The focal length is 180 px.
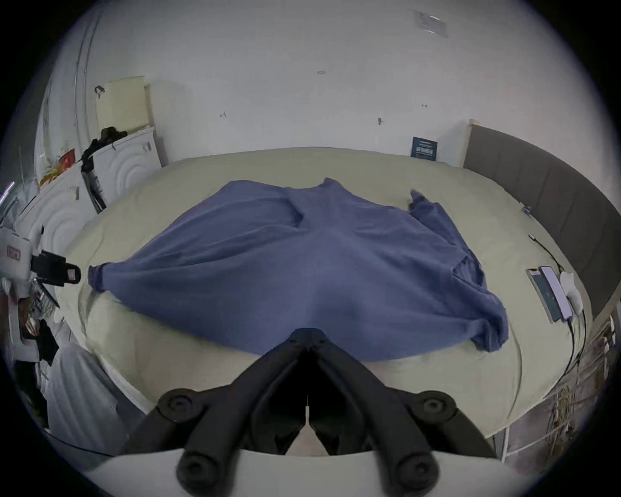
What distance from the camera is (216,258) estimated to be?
0.228 m

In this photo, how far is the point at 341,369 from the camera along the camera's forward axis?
0.065 meters

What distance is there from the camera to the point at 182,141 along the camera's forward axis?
1018mm

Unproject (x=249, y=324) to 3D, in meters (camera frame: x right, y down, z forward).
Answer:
(-0.063, 0.077, 0.171)

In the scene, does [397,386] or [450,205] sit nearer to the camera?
[397,386]

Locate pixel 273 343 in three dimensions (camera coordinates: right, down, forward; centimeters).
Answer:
(-3.5, 9.0, 15.9)

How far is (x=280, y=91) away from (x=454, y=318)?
1228mm

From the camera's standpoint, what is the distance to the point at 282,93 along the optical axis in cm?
80.6

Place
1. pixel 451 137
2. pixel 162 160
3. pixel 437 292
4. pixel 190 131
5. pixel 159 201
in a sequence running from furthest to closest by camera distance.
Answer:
pixel 162 160
pixel 190 131
pixel 451 137
pixel 159 201
pixel 437 292

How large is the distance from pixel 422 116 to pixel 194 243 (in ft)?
4.117

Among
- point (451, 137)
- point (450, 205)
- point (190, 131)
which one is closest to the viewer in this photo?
point (450, 205)

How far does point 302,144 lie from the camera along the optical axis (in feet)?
3.283

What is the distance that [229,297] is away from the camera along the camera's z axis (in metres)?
0.188

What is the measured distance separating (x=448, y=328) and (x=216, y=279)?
0.286 metres

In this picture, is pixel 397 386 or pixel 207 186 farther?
pixel 207 186

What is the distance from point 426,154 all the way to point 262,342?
4.176ft

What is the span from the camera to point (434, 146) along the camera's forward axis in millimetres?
862

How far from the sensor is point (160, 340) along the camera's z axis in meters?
0.157

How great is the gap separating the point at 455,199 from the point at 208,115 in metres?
1.426

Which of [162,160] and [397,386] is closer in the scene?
[397,386]

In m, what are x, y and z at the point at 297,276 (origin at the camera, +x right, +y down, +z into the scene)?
(-0.015, 0.032, 0.210)

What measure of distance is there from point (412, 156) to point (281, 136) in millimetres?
820

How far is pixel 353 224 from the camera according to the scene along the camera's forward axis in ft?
0.948
